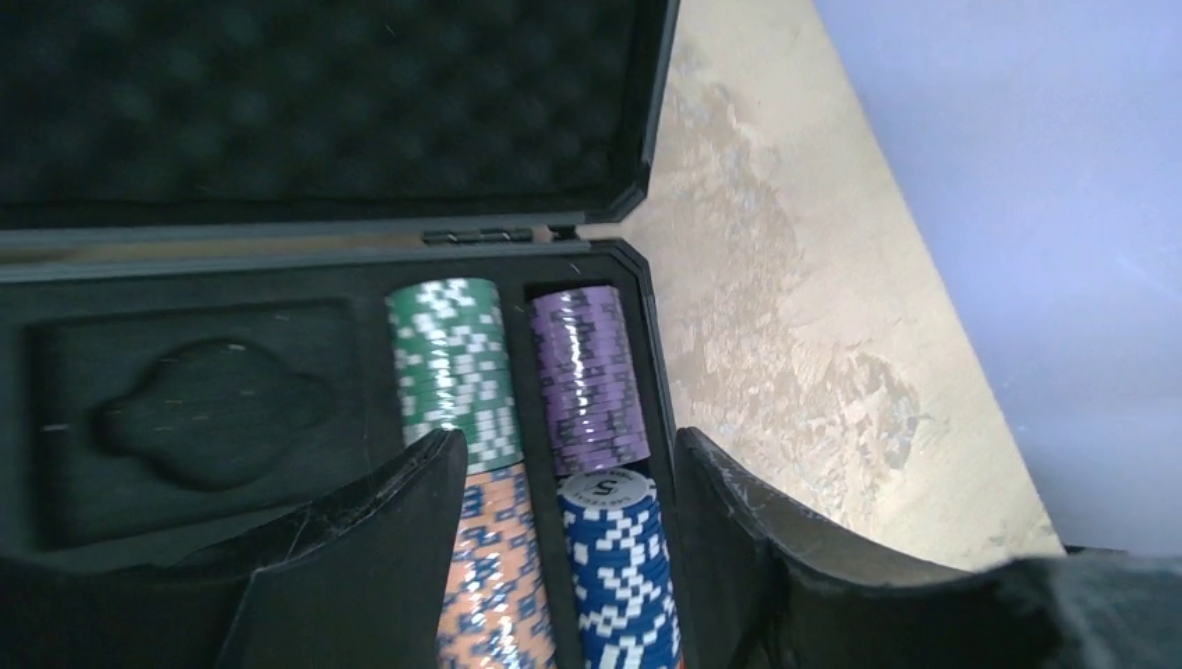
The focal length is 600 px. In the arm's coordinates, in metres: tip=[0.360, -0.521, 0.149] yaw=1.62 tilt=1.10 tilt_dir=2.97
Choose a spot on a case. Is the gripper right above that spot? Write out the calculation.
Case: pixel (441, 124)
Going straight down, the gripper lands at: (503, 451)
Offset right in the image ≈ -0.028 m
Offset up in the image ≈ 0.119 m
Image right, in the arm's axes = (cos(yaw), sin(yaw)) = (cos(1.62), sin(1.62)) = (-0.049, 0.999)
Image up, in the arm's axes = (-sin(yaw), cos(yaw)) = (-0.999, -0.049)
Move = offset right × image right + offset up × image up = -0.028 × (-0.049, 0.999) + 0.119 × (-0.999, -0.049) = (-0.118, -0.034) m
Target = tip + move = (0.360, -0.521) + (-0.118, -0.034) = (0.242, -0.555) m
Length of the move = √((-0.118)² + (-0.034)²) = 0.123 m
Lined up (within 0.02 m)? 0.123 ≥ 0.02, so no
